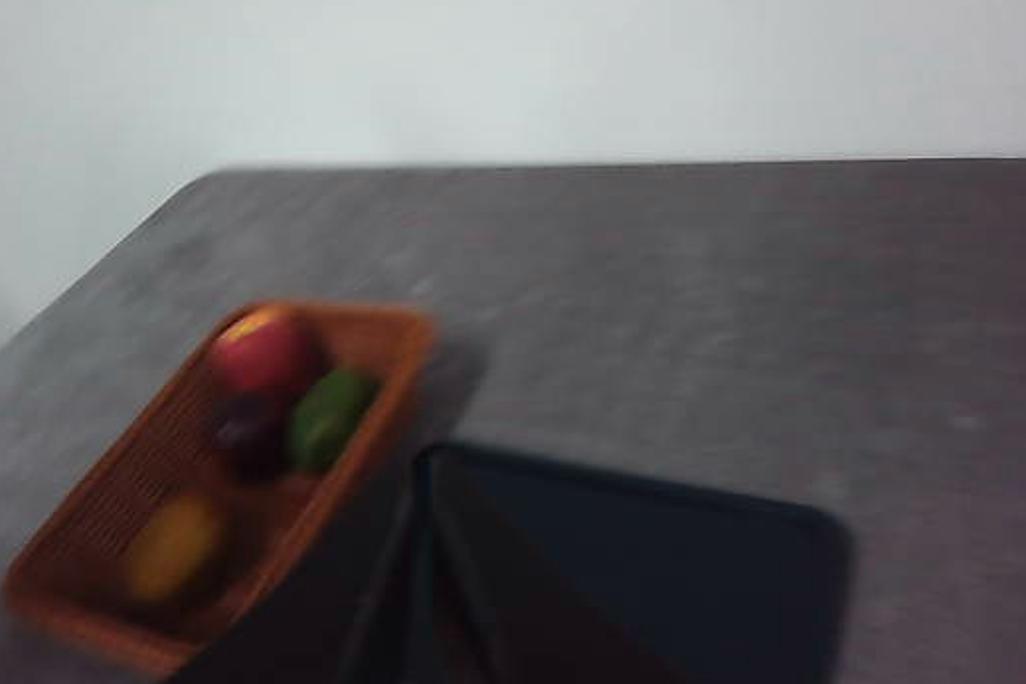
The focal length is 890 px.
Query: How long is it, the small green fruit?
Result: 2.9 in.
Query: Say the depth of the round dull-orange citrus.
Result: 21.2 in.
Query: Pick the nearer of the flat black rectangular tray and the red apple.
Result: The flat black rectangular tray.
